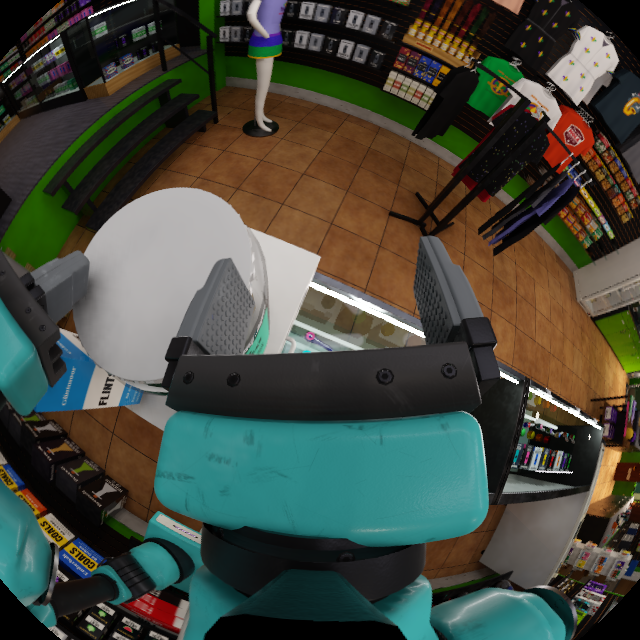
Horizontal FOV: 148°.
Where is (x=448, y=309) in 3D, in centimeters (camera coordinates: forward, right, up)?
(7.9, 4.5, 0.4)

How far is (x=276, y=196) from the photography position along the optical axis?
69.04 inches

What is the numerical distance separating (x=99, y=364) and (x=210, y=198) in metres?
0.17

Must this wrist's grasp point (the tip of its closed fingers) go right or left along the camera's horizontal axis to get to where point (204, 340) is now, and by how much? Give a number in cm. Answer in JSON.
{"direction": "left", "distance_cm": 5.1}

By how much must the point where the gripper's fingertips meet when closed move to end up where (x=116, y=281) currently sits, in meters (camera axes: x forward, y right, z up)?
(0.026, -0.171, 0.006)

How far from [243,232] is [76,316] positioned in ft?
0.55

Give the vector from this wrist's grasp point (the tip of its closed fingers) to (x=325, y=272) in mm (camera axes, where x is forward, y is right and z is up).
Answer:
(1537, 34, 298)

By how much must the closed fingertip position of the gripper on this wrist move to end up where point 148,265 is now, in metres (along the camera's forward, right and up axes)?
(0.034, -0.141, 0.019)

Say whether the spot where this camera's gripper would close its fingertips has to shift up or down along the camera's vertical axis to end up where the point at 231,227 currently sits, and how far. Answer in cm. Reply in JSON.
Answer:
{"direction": "up", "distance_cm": 5.0}

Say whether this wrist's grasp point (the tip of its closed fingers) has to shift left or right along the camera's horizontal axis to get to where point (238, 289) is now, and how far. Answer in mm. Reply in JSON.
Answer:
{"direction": "left", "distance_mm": 48}

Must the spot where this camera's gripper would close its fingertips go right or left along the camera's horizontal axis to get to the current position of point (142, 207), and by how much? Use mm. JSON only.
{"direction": "left", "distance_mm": 169}

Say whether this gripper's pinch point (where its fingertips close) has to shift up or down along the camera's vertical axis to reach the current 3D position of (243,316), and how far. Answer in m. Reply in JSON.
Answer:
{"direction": "down", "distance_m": 0.023}

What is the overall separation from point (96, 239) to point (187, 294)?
127 millimetres

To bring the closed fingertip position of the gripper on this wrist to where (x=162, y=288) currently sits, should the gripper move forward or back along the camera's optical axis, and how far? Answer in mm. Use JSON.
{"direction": "forward", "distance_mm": 33}

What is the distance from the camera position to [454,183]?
4.551ft

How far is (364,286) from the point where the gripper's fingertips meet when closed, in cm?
160.7

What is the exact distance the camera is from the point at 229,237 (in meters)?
0.18

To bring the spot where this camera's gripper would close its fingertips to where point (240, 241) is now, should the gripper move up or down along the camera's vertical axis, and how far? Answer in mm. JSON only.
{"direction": "up", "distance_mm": 37}

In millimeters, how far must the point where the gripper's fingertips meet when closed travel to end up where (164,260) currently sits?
135

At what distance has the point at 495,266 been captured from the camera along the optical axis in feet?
6.75
